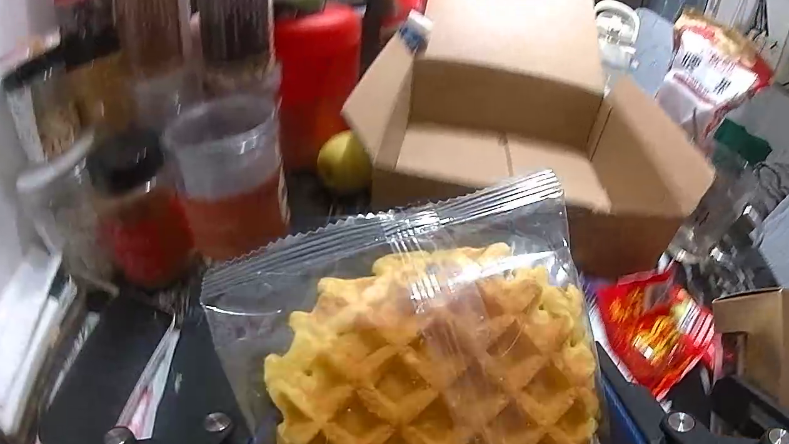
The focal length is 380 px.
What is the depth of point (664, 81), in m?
0.434
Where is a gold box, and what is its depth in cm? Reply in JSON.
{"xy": [759, 341], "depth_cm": 11.1}
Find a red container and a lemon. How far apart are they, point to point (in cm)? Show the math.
Red container: pixel (316, 65), depth: about 29.0 cm
Lemon: pixel (342, 161), depth: about 31.2 cm
Offset in the image plane: about 8.4 cm
Depth offset = 31.2 - 29.0 = 2.2 cm
Distance = sqrt(offset in the image plane^2 + depth offset^2) = sqrt(8.4^2 + 2.2^2) = 8.7 cm
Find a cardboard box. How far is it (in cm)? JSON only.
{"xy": [509, 154], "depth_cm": 42.5}
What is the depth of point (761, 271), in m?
0.357
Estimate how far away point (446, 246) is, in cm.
9.6
